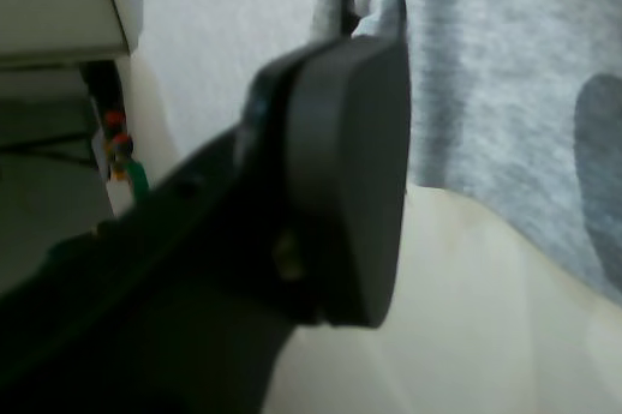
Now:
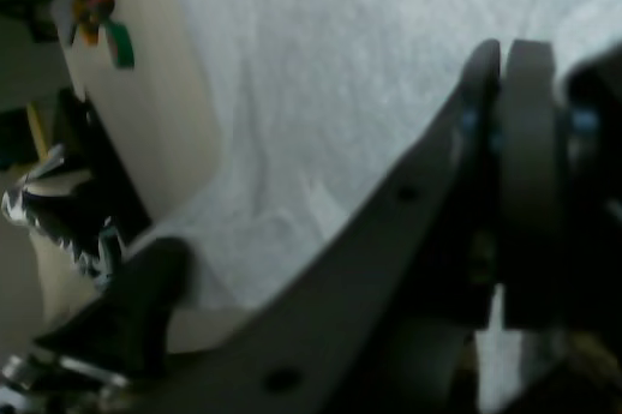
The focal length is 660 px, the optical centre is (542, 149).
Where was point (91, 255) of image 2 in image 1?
hidden
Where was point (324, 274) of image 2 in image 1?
on the gripper
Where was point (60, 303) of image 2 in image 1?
out of view
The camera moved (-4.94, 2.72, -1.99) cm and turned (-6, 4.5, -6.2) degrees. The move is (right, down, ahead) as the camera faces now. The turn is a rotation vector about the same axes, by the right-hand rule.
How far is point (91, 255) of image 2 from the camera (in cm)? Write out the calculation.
Same point in image 1: hidden, so can't triangulate
Estimated depth ~ 322.8 cm
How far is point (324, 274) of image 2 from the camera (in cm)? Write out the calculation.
Same point in image 1: it moves with the camera, so can't triangulate
Estimated depth ~ 7.0 cm
